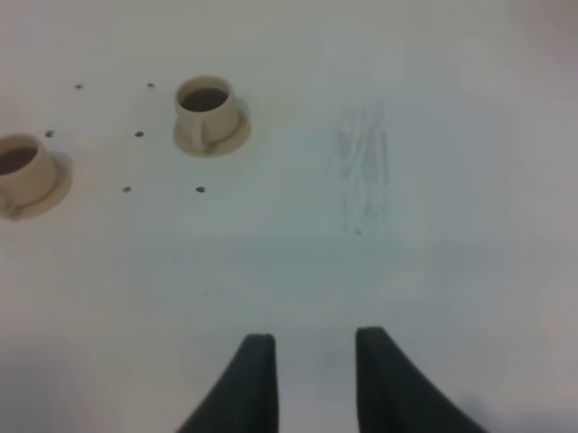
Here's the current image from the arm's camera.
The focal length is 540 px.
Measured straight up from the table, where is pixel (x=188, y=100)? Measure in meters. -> 0.027 m
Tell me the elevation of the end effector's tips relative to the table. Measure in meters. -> 0.226 m
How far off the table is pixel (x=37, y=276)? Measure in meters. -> 0.000 m
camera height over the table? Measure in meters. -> 0.339 m
